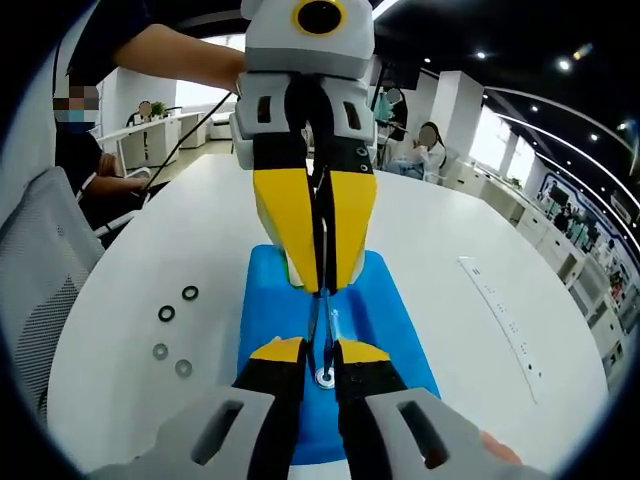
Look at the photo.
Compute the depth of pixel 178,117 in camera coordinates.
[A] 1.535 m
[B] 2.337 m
[B] 2.337 m
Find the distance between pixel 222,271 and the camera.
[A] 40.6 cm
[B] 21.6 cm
[B] 21.6 cm
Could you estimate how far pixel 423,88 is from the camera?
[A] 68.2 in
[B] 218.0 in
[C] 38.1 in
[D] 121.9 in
[D] 121.9 in
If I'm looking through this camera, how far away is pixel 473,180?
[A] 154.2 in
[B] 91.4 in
[B] 91.4 in
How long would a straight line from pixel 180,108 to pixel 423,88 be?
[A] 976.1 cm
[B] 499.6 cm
[B] 499.6 cm
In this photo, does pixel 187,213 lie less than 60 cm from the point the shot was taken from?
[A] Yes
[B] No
[A] Yes
